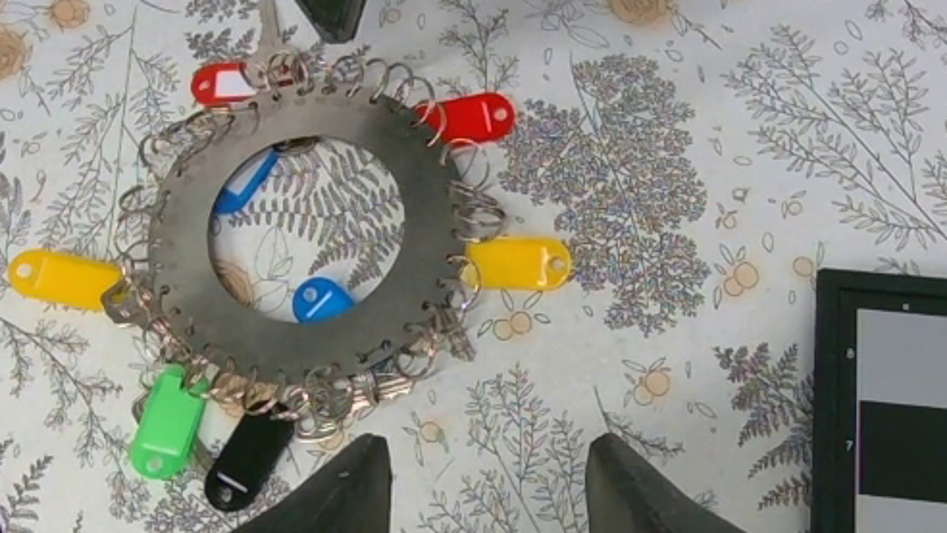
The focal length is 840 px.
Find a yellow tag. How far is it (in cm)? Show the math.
Pixel: (54, 278)
Edge pixels: (11, 268), (109, 288)
Span in the image = √((109 − 11)² + (288 − 268)²) = 100 px
Real span ≈ 4.6 cm
Depth = focal length × real span / span in the image = 840 × 4.6 / 100 = 38.6 cm
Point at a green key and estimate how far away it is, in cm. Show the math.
Pixel: (174, 408)
Edge pixels: (151, 478), (184, 378)
Span in the image = √((184 − 151)² + (478 − 378)²) = 105 px
Real span ≈ 4.3 cm
Depth = focal length × real span / span in the image = 840 × 4.3 / 105 = 34.4 cm
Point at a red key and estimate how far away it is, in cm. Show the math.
Pixel: (480, 118)
Edge pixels: (430, 126), (514, 112)
Span in the image = √((514 − 430)² + (126 − 112)²) = 85 px
Real span ≈ 3.8 cm
Depth = focal length × real span / span in the image = 840 × 3.8 / 85 = 37.6 cm
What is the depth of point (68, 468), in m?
0.346
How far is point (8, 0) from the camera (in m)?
0.409
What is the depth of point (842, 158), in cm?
35.8
